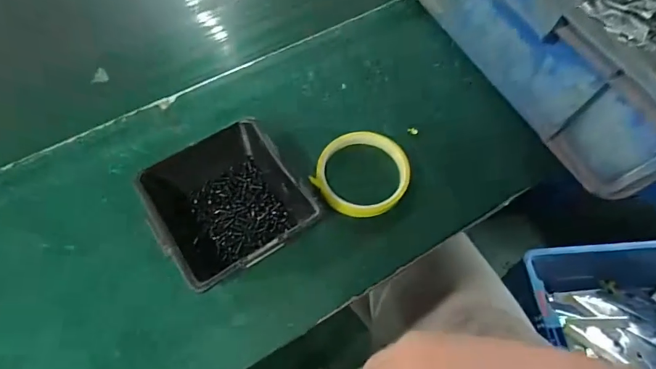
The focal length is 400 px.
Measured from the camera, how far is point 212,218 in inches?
14.38

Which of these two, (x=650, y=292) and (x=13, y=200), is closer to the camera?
(x=13, y=200)

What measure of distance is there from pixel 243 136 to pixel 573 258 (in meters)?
1.34

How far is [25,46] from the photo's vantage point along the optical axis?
0.80 metres

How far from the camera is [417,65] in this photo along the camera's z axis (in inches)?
19.03

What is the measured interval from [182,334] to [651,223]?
1.32 meters

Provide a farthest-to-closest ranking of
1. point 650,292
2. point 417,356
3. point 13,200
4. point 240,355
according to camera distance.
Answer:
point 650,292
point 13,200
point 240,355
point 417,356

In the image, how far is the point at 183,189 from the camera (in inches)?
14.42

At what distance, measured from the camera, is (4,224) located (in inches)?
14.04

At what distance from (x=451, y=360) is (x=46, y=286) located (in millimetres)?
338

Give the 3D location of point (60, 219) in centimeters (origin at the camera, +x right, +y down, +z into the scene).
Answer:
(-25.3, 3.3, 36.5)

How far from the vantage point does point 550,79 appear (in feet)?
1.35

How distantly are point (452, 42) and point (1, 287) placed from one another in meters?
0.53

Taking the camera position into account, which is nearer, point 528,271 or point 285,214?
point 285,214

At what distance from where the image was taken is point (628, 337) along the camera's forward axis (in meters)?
1.06

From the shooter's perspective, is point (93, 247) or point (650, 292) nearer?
point (93, 247)

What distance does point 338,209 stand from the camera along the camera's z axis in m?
0.39

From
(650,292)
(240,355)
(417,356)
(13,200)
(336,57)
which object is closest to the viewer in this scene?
(417,356)

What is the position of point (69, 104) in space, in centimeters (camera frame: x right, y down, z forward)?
(-59.2, -18.3, 89.3)

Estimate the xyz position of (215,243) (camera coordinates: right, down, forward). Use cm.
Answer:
(-10.1, 5.3, 35.4)

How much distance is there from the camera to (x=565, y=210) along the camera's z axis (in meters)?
1.30

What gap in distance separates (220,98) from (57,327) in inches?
10.61

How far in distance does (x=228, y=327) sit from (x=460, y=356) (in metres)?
0.20
